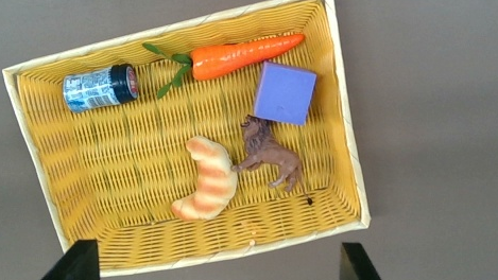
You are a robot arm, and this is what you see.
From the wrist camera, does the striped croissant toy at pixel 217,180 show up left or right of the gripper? For the striped croissant toy at pixel 217,180, it's left.
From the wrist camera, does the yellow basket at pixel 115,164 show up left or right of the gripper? For the yellow basket at pixel 115,164, it's left.
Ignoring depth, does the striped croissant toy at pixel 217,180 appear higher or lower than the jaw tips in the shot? In the shot, the striped croissant toy at pixel 217,180 appears higher than the jaw tips.
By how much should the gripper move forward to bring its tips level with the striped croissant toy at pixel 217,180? 34.8 cm more.
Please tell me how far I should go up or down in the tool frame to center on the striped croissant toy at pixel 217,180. For the arm to point straight at the striped croissant toy at pixel 217,180, its up/down shift in gripper coordinates is 8.0 cm down.
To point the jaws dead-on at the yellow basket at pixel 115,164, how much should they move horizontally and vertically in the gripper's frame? The sideways and vertical offset from the gripper's axis to the yellow basket at pixel 115,164 is 16.9 cm left and 7.0 cm down.
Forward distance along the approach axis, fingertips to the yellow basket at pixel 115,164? 38.7 cm or so.
